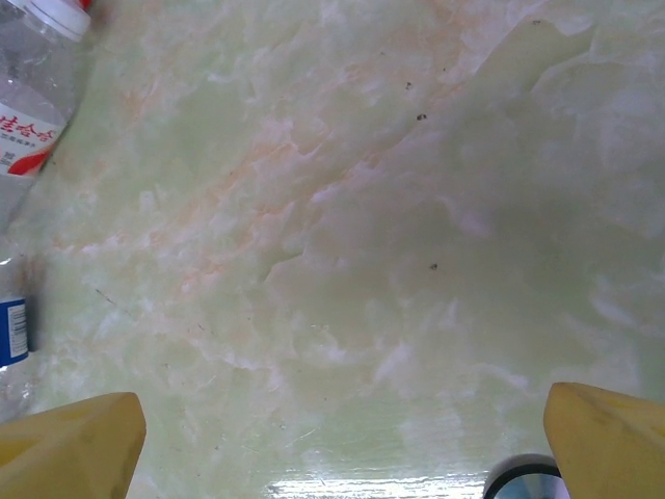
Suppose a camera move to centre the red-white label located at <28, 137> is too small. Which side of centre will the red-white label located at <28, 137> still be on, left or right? left
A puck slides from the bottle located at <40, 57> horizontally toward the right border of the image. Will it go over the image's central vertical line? yes
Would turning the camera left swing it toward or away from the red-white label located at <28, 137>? toward
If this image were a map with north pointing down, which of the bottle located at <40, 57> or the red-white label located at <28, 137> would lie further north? the red-white label
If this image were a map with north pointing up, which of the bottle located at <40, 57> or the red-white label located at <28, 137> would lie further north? the bottle
